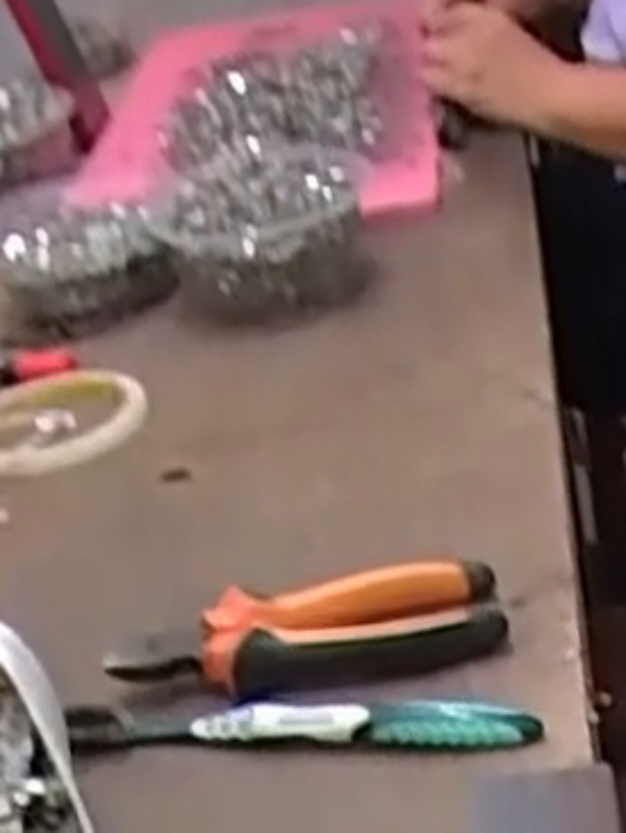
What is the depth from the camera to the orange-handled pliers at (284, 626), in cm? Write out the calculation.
Edges: (104, 662), (502, 608)
Physical size across the view ≈ 15.7 cm
Apparent size = sqrt((502 - 104)^2 + (662 - 608)^2) = 402 px
Focal length ≈ 1640 px
Distance = focal length * physical size / apparent size = 1640 * 15.7 / 402 = 64.0 cm
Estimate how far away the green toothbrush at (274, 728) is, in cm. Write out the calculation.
Edges: (68, 725), (543, 725)
Physical size across the view ≈ 17.5 cm
Apparent size = 543 - 68 = 475 px
Distance = focal length * physical size / apparent size = 1640 * 17.5 / 475 = 60.4 cm
